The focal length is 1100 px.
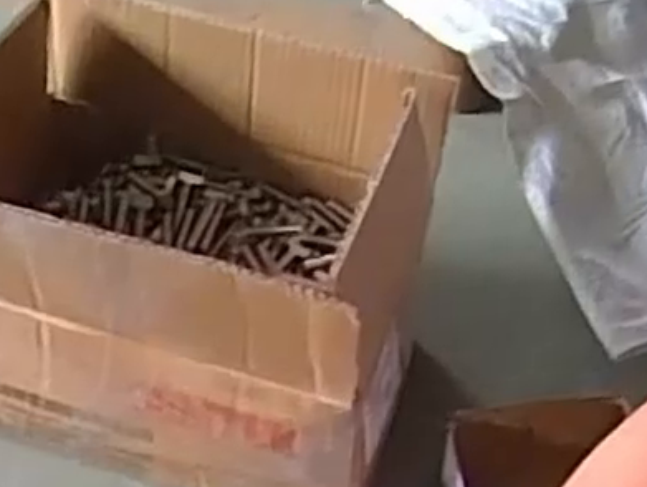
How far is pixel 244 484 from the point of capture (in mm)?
802

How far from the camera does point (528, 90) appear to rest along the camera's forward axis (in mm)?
1069

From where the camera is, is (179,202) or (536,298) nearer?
(179,202)

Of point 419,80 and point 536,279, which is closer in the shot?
point 419,80

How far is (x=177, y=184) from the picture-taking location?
905mm

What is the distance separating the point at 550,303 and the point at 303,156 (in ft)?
0.934

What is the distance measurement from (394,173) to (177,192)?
236mm

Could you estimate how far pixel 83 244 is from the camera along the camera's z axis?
2.237 feet

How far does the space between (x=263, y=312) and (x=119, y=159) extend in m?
0.343

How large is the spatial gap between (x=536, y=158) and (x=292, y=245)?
279 millimetres

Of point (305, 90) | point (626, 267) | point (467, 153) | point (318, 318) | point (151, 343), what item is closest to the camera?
point (318, 318)

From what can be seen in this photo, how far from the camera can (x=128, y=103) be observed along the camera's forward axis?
917 mm

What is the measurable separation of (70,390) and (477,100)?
0.568 meters

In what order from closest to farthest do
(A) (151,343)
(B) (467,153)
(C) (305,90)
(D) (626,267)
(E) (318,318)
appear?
1. (E) (318,318)
2. (A) (151,343)
3. (C) (305,90)
4. (D) (626,267)
5. (B) (467,153)

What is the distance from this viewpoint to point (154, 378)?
764mm

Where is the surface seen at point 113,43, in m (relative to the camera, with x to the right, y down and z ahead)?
(-0.166, -0.158, 0.868)

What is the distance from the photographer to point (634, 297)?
0.962m

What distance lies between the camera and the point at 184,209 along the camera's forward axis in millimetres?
906

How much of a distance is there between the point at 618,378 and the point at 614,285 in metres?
0.096

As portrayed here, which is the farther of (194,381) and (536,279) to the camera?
(536,279)

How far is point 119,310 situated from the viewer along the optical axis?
72.3 centimetres

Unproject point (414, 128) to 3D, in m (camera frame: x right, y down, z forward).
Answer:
(0.064, -0.081, 0.772)

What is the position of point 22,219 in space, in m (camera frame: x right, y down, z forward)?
(-0.184, -0.015, 0.678)
